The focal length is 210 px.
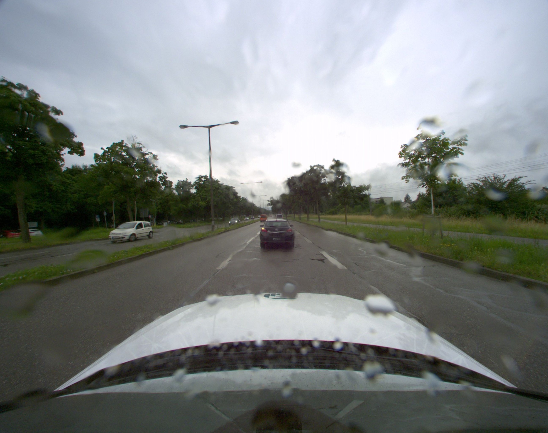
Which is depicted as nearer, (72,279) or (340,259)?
(72,279)

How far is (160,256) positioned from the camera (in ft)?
26.7

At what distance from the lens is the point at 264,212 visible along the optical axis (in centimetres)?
5166

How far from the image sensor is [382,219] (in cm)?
2797

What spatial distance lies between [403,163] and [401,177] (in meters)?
0.67

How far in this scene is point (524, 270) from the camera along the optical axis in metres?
4.81

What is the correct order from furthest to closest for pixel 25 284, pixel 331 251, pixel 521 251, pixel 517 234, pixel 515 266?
pixel 517 234 → pixel 331 251 → pixel 521 251 → pixel 515 266 → pixel 25 284

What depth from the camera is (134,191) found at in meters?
28.9

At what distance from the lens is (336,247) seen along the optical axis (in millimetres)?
9945

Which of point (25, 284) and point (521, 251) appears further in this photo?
point (521, 251)

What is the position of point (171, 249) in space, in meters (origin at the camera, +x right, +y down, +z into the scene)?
(-5.14, 1.65, 9.96)

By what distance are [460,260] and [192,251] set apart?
9995mm

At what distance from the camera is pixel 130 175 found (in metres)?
22.9

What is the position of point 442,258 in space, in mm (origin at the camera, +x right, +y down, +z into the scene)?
(5377, 1382, 6695)

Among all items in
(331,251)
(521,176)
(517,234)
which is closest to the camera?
(331,251)

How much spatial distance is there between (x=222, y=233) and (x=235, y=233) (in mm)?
1255

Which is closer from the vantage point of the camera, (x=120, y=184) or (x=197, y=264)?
(x=197, y=264)

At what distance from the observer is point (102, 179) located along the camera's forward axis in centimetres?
2492

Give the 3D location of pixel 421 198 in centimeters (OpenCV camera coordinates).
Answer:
(2100, -237, 3004)

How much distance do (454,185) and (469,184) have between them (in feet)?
12.9

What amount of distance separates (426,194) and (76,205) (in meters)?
66.5

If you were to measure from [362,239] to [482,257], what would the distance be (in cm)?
727

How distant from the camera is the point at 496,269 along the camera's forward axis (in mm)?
5124
